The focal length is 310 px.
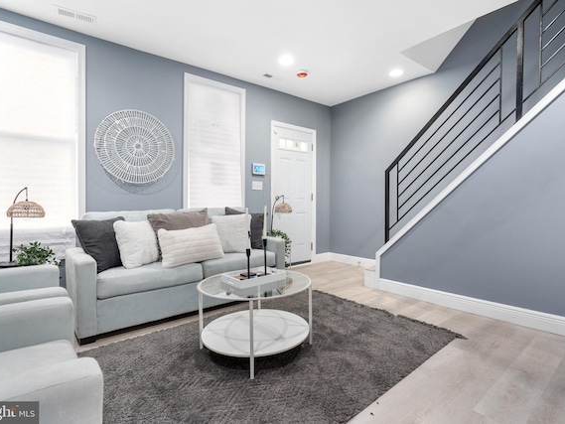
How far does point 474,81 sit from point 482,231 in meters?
1.96

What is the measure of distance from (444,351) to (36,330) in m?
2.41

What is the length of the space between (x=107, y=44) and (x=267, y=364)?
3.49 metres

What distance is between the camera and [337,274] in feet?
14.6

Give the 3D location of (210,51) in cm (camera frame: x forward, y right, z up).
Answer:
(349, -82, 182)

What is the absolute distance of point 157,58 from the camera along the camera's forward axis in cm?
359

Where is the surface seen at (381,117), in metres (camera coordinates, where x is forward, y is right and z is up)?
(4.70, 1.53, 1.45)

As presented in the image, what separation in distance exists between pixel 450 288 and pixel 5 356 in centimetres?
336

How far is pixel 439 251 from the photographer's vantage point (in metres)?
3.17

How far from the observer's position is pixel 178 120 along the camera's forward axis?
3.74 metres

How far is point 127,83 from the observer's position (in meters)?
3.38

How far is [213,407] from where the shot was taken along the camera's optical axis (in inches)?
61.9

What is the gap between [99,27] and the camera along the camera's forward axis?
3.01 metres

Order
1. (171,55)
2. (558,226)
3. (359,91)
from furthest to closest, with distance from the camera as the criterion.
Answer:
(359,91)
(171,55)
(558,226)

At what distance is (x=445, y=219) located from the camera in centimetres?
310

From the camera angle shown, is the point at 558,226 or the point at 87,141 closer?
the point at 558,226

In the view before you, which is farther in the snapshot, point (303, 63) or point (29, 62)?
point (303, 63)

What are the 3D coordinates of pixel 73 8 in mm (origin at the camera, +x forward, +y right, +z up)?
(2724, -1819, 1778)

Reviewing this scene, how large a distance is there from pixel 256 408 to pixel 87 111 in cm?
315

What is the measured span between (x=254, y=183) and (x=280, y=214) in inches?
27.5

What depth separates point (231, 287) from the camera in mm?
2083

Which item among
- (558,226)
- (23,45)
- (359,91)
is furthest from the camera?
(359,91)

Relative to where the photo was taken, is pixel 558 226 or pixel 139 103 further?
pixel 139 103
